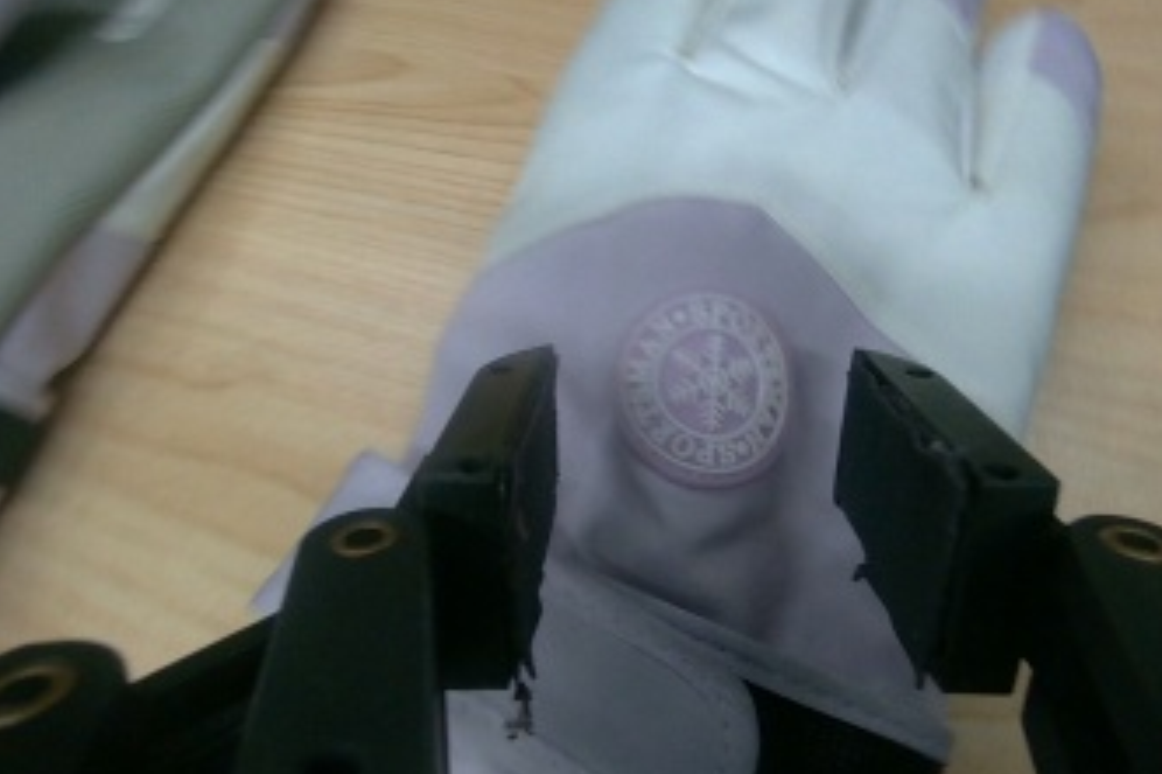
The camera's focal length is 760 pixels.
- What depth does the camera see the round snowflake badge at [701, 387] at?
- Approximately 12.5 centimeters.
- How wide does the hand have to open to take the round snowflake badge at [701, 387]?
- Approximately 2.7 centimeters.
